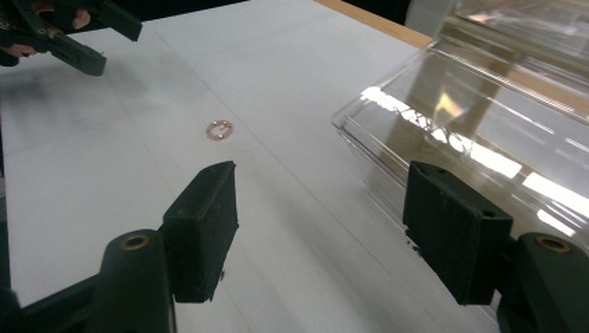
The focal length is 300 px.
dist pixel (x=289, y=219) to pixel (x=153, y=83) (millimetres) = 248
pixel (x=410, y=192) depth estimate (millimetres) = 96
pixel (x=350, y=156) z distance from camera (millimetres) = 280
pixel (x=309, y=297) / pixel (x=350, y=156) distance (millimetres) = 136
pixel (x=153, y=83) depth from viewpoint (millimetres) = 356
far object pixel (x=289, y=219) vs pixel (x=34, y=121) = pixel (x=34, y=121)
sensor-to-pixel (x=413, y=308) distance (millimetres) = 187
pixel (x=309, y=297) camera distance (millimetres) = 191
